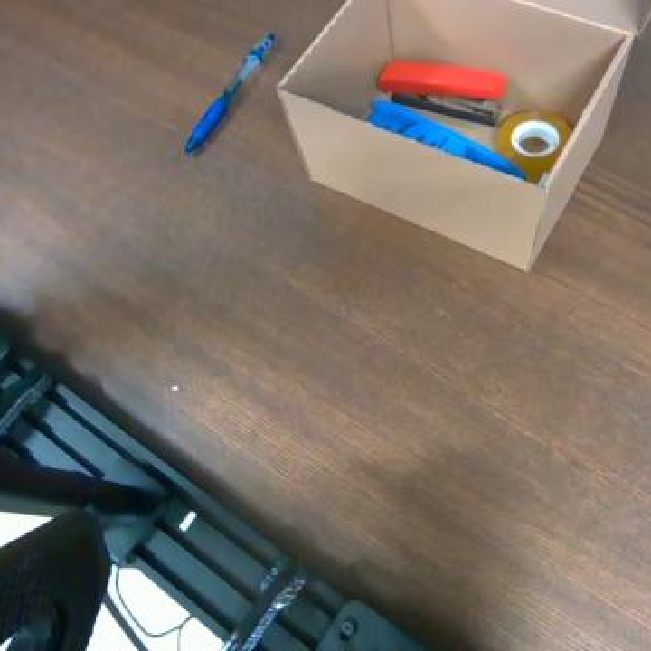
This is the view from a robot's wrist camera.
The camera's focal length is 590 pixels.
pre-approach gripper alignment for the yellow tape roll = right 10.9 cm, then up 1.7 cm
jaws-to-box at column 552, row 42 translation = right 11.1 cm, then up 8.1 cm, then forward 38.0 cm
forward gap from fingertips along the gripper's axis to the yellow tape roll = 40.6 cm
